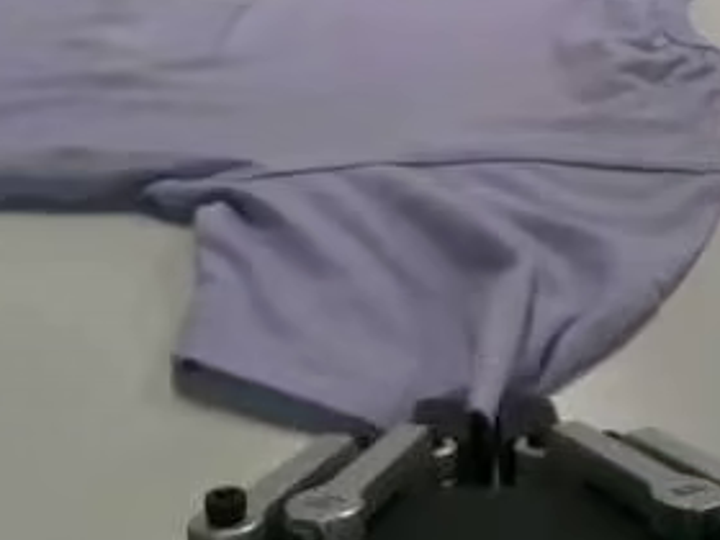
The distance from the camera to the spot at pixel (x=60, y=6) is 0.513 m.
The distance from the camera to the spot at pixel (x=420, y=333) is 0.275 m.
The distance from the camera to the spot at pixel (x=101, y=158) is 0.357 m.
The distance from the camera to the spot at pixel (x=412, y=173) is 0.329 m.
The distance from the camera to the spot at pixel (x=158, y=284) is 0.301 m.
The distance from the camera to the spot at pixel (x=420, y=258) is 0.290 m.
